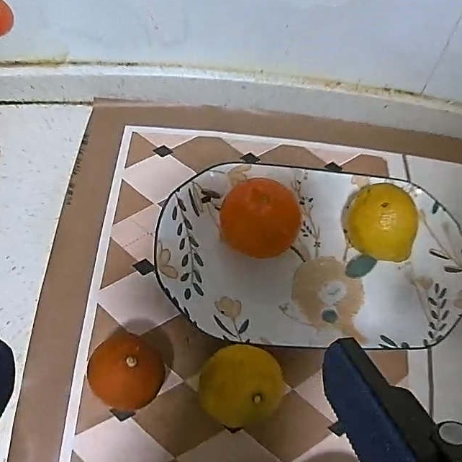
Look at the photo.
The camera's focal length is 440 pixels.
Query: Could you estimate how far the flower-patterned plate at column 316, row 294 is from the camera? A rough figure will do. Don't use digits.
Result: thirty-four centimetres
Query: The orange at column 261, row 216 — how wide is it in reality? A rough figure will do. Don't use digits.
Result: six centimetres
